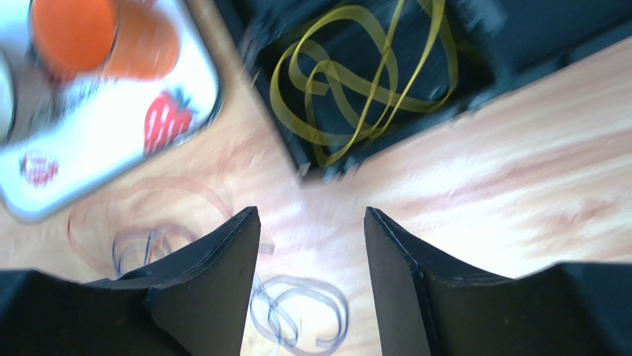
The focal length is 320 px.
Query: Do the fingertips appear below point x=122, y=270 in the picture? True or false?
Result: false
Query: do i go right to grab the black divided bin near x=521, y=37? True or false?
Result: true
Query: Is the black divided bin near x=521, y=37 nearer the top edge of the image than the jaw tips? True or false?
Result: true
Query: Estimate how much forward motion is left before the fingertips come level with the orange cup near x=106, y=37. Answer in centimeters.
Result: 17.2
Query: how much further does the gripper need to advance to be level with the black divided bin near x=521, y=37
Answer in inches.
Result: 6.8
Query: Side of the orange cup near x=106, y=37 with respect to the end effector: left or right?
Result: left
